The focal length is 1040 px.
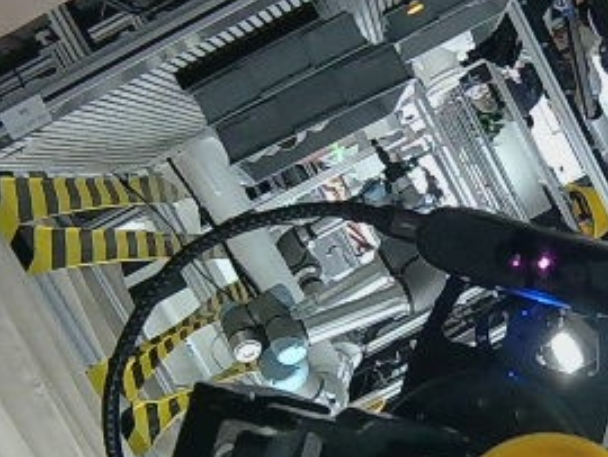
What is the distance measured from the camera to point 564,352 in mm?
317

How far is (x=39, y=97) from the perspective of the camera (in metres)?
1.98

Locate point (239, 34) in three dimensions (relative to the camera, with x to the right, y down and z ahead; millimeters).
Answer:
(-118, -369, 2093)

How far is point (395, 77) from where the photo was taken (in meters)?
2.15

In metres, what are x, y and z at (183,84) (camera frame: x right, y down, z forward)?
(-0.230, -0.279, 2.145)

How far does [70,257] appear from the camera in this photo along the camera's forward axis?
2.28 m

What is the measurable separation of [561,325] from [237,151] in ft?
6.21

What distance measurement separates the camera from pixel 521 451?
0.20m

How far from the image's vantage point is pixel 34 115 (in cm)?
199.5

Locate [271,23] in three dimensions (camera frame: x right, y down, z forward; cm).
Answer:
(-5.9, -40.0, 213.6)

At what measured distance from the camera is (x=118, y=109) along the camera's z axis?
2192 mm

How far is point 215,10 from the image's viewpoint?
1955 millimetres

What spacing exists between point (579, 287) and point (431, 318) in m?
0.05

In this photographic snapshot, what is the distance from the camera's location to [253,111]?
217.8 centimetres
